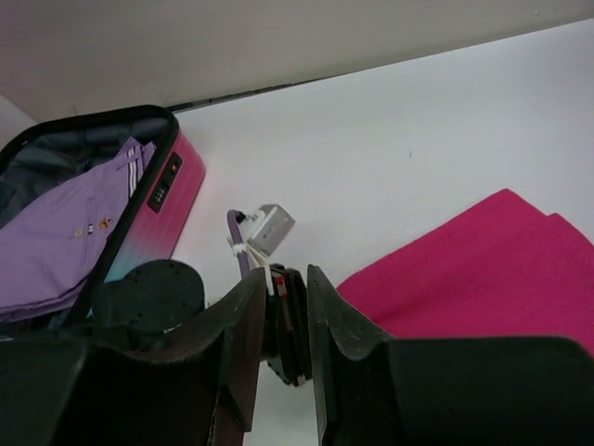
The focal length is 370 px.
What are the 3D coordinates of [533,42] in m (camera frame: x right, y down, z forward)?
(0.352, -0.275, 0.544)

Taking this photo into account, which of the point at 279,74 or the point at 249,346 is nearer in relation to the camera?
the point at 249,346

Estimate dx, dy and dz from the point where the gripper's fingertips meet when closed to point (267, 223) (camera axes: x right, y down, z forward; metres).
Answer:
(-0.021, -0.021, 0.164)

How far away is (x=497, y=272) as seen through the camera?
0.36m

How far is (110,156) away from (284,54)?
376mm

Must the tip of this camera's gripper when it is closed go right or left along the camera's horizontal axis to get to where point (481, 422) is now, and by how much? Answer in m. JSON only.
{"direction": "right", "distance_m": 0.020}

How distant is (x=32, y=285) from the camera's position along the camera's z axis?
1.698ft

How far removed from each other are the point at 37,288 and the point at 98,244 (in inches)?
3.88

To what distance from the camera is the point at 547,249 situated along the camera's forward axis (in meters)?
0.35

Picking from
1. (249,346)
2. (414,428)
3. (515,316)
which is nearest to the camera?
(414,428)

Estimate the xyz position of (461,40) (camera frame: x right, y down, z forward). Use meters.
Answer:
(0.266, -0.302, 0.592)

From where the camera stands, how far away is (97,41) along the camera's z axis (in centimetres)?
67.8

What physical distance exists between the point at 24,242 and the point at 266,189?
38.8cm

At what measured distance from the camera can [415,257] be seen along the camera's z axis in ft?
1.31

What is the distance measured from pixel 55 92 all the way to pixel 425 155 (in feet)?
2.60

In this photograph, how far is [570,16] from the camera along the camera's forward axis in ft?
1.77

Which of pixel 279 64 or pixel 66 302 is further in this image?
pixel 279 64

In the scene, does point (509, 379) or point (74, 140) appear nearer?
point (509, 379)

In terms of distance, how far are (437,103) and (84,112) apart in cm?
76.6

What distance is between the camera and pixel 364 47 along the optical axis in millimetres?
627

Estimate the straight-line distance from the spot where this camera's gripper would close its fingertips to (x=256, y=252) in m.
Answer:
0.17

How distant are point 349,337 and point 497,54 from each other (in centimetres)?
62.9

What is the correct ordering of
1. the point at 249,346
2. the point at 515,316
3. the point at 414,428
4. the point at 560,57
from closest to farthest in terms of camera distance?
1. the point at 414,428
2. the point at 249,346
3. the point at 515,316
4. the point at 560,57

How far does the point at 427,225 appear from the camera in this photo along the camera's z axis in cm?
44.5

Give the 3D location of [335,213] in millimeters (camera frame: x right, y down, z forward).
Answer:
(50, -17, 500)

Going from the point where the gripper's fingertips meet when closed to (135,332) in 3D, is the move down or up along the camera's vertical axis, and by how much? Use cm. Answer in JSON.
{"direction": "down", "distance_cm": 4.7}

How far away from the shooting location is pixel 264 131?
0.64 metres
